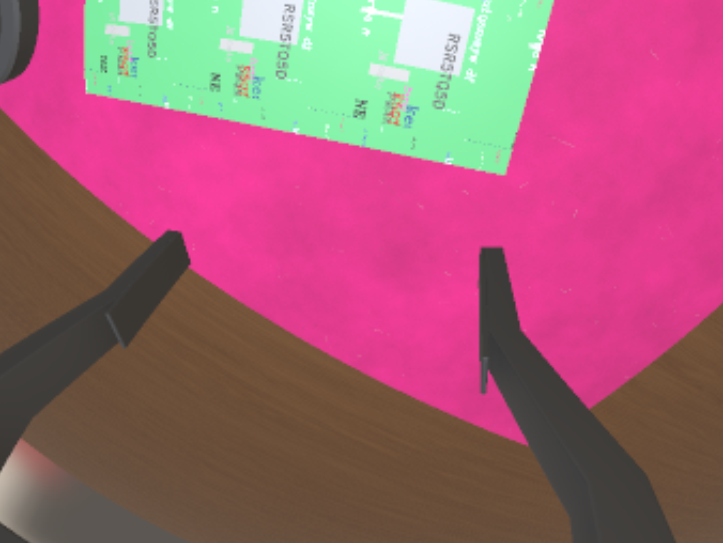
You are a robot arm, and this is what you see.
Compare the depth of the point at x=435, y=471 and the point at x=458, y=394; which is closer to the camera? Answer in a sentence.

The point at x=458, y=394 is the nearer one.

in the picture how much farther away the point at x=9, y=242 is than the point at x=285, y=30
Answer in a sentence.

It's 61.1 inches deeper.

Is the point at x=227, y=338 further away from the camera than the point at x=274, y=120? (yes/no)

Yes.

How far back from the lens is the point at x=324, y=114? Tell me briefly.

Looks like 8.2 inches.

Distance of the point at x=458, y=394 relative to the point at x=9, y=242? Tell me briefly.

approx 86.7 inches

